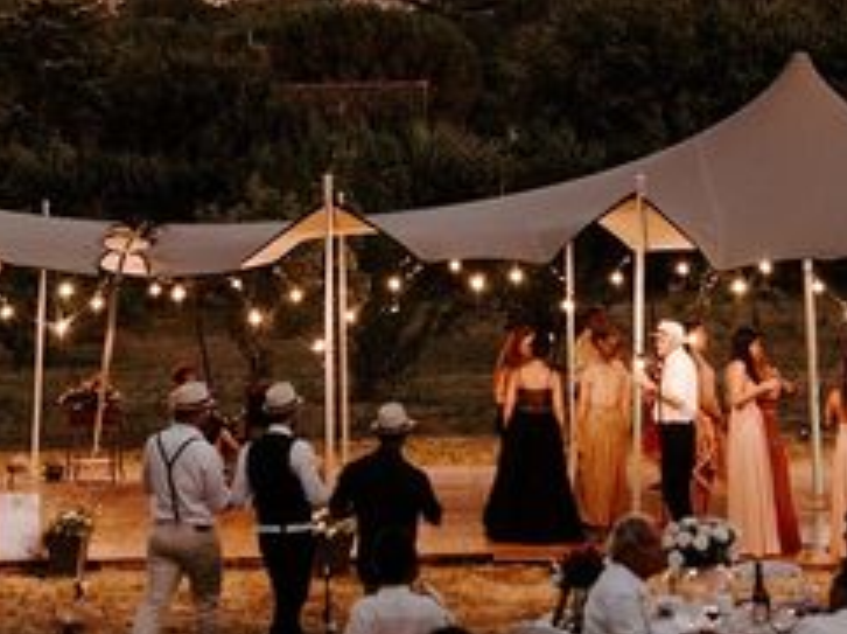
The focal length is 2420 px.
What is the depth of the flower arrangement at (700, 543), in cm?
977.3
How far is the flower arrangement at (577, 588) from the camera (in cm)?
870.3
